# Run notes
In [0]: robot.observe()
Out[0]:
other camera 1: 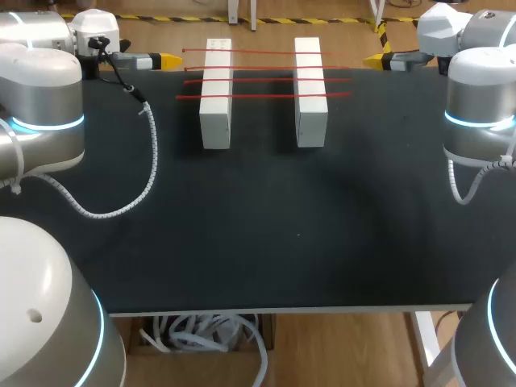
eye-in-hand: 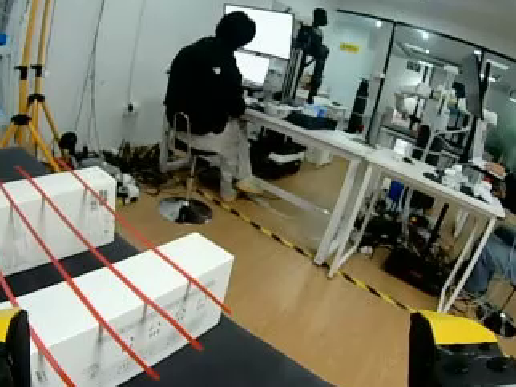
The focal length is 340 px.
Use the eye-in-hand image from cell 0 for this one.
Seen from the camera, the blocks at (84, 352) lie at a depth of 0.23m.
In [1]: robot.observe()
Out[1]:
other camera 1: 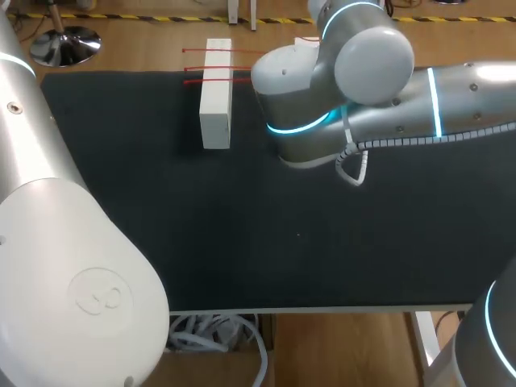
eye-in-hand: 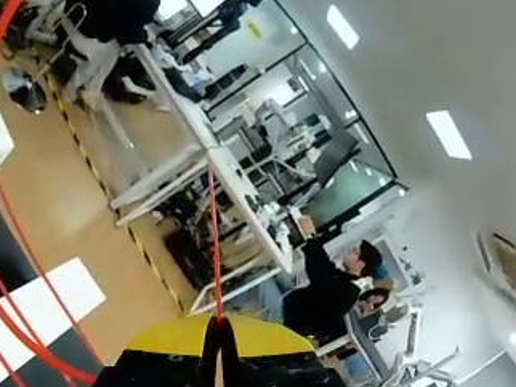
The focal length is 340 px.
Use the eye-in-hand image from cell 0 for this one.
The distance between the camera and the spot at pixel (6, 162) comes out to 0.63m.
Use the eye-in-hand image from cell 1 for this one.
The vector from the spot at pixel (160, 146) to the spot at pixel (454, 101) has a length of 2.95m.
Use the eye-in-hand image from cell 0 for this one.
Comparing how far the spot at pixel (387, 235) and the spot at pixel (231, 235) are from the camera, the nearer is the spot at pixel (231, 235).
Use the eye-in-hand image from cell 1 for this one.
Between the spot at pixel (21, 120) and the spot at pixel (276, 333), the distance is 2.00m.
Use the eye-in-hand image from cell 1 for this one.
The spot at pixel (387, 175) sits 5.87m from the camera.
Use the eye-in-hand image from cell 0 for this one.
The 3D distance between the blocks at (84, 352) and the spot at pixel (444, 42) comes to 6.20m.
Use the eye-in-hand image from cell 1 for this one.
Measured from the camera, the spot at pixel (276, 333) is 0.09m away.
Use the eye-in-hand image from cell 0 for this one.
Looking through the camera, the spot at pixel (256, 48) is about 2.39m away.
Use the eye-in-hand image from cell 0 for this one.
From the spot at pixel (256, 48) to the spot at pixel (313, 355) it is 2.09m.
